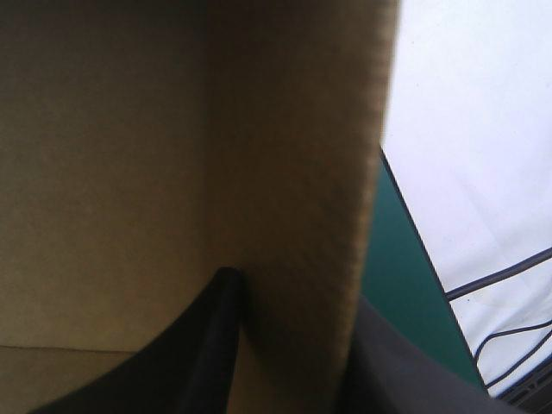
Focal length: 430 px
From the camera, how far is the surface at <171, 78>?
14.6 cm

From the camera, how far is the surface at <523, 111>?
30.8 cm

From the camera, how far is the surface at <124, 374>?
6.9 cm

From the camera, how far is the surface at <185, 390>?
6.4 cm

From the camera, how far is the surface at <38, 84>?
14.2 cm

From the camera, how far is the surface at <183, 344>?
8.0 cm

